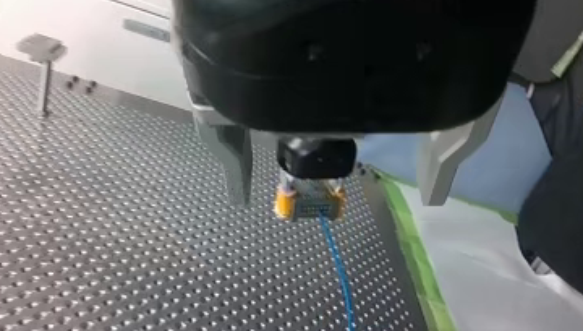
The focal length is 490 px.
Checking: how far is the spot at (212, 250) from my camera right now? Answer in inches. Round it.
Roughly 23 inches.
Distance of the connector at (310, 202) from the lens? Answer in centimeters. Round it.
Roughly 46 centimeters.
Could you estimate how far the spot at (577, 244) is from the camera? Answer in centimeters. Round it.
Roughly 86 centimeters.
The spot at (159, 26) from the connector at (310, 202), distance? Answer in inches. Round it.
Roughly 37 inches.
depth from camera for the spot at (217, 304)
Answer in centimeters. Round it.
Roughly 51 centimeters.
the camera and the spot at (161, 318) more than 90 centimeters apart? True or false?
False.
